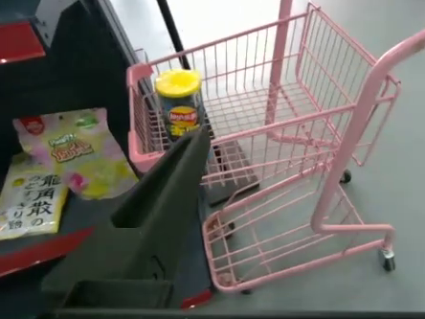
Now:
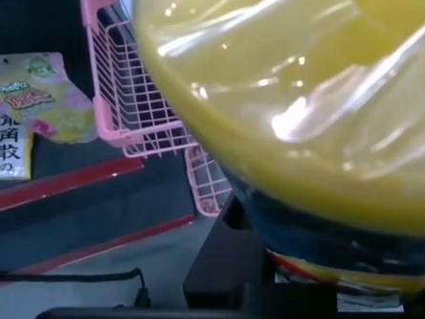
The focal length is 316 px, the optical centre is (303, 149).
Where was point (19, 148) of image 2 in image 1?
[53, 204]
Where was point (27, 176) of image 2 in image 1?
[54, 230]
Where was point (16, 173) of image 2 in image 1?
[45, 228]
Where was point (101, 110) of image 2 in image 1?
[134, 138]
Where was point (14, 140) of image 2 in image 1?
[50, 197]
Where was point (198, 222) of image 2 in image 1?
[214, 302]
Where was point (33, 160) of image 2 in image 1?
[62, 216]
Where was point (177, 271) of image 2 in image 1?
out of view
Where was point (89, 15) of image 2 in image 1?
[132, 80]
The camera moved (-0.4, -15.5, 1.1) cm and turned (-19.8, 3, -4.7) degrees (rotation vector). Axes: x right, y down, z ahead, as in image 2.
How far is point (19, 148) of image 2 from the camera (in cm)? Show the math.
Same point in image 1: (53, 204)
Lens distortion: small
Corrected for the turn = (53, 204) rotated by (19.8, -3, 4.7) degrees = (22, 71)
Parallax in y = 71 − 148 = -77 px
Pixels from centre = 71 − 149 = -78 px
Depth = (focal length × move down − pixels from centre × move ahead) / parallax = (316 × (-15.5) − (-78) × 1.1) / (-77) = (-4898 − (-85.8)) / (-77) = -4812.2 / (-77) = 62.5 cm
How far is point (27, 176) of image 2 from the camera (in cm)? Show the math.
Same point in image 1: (54, 230)
Lens distortion: small
Corrected for the turn = (54, 230) rotated by (19.8, -3, 4.7) degrees = (29, 98)
Parallax in y = 98 − 176 = -78 px
Pixels from centre = 98 − 149 = -51 px
Depth = (focal length × move down − pixels from centre × move ahead) / parallax = (316 × (-15.5) − (-51) × 1.1) / (-78) = (-4898 − (-56.1)) / (-78) = -4841.9 / (-78) = 62.1 cm
